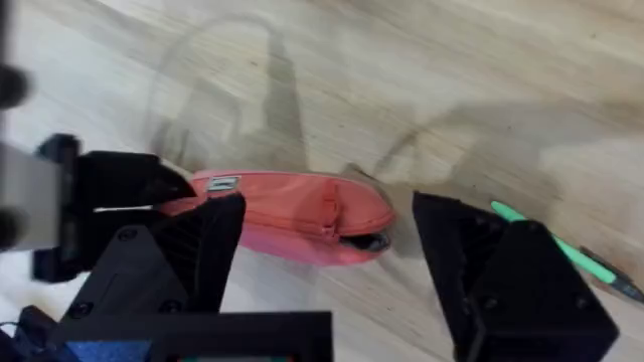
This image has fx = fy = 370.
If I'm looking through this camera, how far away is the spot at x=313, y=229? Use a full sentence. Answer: The spot at x=313, y=229 is at a depth of 30.1 cm.
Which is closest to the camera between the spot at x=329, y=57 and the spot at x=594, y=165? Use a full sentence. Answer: Between the spot at x=329, y=57 and the spot at x=594, y=165, the lens is nearest to the spot at x=594, y=165.
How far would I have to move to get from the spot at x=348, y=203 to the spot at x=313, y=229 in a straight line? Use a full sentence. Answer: The distance from the spot at x=348, y=203 to the spot at x=313, y=229 is 3.9 cm.
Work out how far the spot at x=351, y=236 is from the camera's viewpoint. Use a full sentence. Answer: Judging by eye, the spot at x=351, y=236 is 29.9 cm from the camera.
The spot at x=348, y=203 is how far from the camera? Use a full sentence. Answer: The distance from the camera to the spot at x=348, y=203 is 31.7 cm.
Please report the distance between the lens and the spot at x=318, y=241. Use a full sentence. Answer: From where the picture was taken, the spot at x=318, y=241 is about 30.1 cm away.
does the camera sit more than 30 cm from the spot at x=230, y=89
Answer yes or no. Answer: yes
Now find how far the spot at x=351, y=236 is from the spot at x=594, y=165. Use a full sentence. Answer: Going straight from the spot at x=594, y=165 to the spot at x=351, y=236 covers 22.0 cm.
